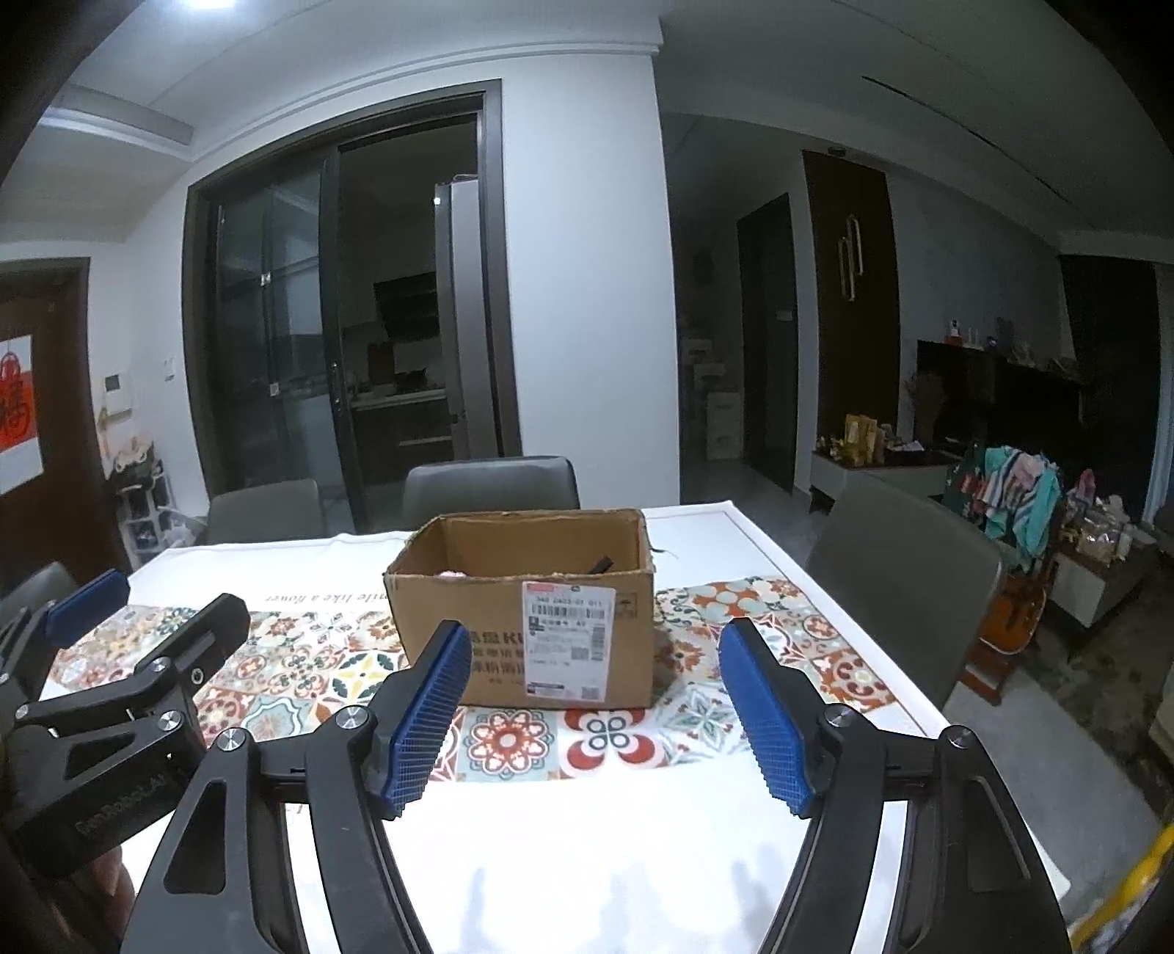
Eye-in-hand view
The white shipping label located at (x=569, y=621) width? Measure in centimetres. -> 7.2 centimetres
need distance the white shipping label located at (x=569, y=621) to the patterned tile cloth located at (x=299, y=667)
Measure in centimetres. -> 37.2 centimetres
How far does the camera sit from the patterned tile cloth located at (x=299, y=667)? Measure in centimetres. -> 45.0 centimetres
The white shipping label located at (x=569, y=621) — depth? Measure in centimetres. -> 35.9 centimetres
